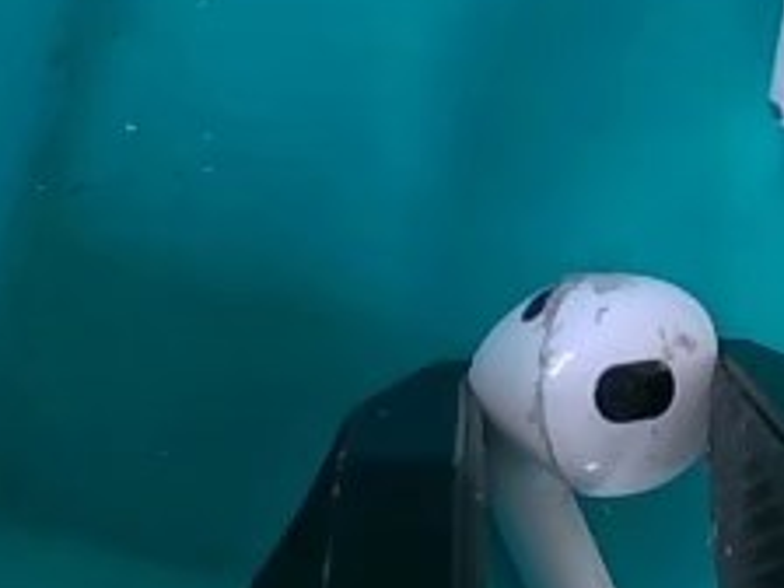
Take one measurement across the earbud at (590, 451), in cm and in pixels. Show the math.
True span ~ 1.5 cm
Endpoints: (472, 393), (657, 485)
Span in the image = sqrt((657 - 472)**2 + (485 - 393)**2) = 207 px
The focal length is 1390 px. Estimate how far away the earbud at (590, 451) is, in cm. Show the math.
Depth = focal length * true span / span in the image = 1390 * 1.5 / 207 = 10.1 cm
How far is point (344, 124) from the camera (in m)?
0.108
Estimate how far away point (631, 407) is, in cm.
9.4
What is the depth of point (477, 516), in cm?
7.6
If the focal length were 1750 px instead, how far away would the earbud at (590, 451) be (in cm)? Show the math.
Depth = focal length * true span / span in the image = 1750 * 1.5 / 207 = 12.7 cm
